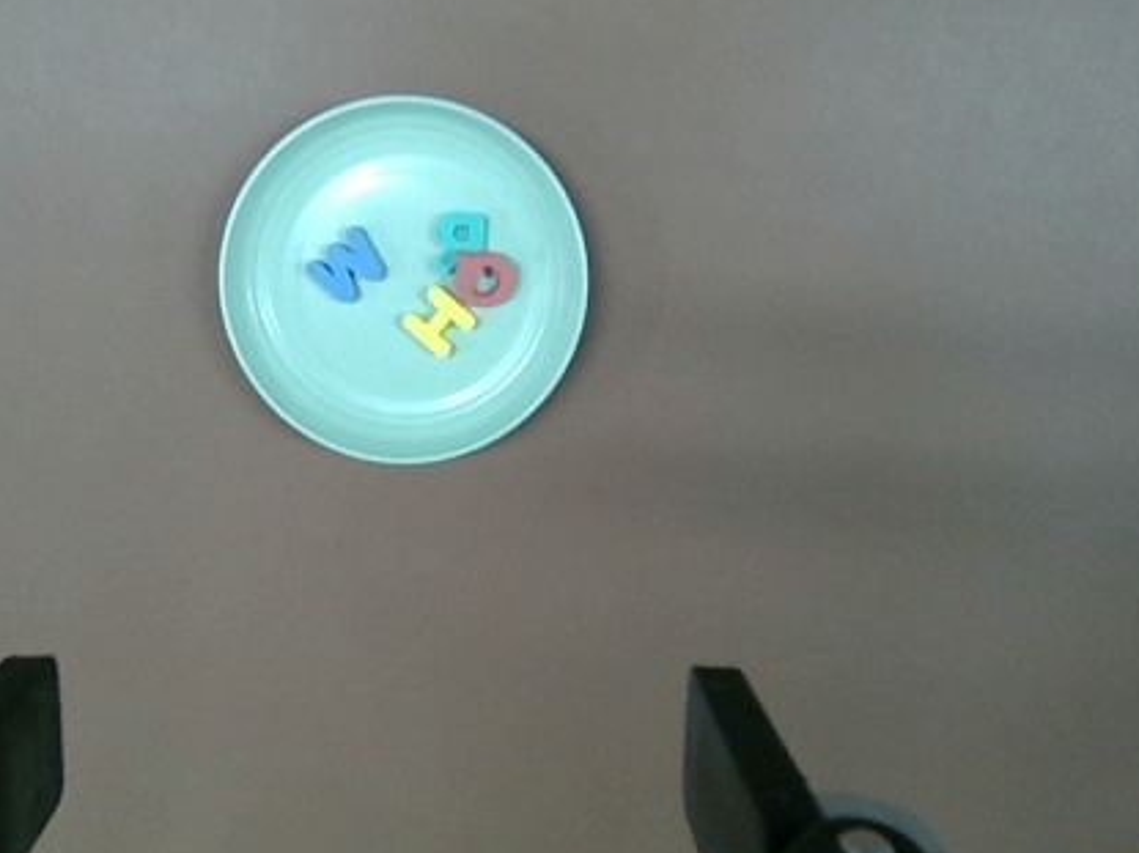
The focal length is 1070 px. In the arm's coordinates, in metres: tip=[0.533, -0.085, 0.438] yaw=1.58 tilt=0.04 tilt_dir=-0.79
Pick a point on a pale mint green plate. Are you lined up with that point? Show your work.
Pale mint green plate: at (382, 168)
Where the gripper would land: (445, 341)
Error right in the picture ≈ -0.033 m
Error up in the picture ≈ 0.096 m
Picture right, in the arm's axes = (cos(yaw), sin(yaw)) = (cos(1.58), sin(1.58)) = (-0.009, 1.000)
Picture up, in the arm's axes = (-sin(yaw), cos(yaw)) = (-1.000, -0.009)
Move = error right × picture right + error up × picture up = -0.033 × (-0.009, 1.000) + 0.096 × (-1.000, -0.009) = (-0.096, -0.034) m
Target = tip + move = (0.533, -0.085) + (-0.096, -0.034) = (0.437, -0.119) m
Length of the move = √((-0.096)² + (-0.034)²) = 0.102 m
Lined up (within 0.02 m)? 0.102 ≥ 0.02, so no
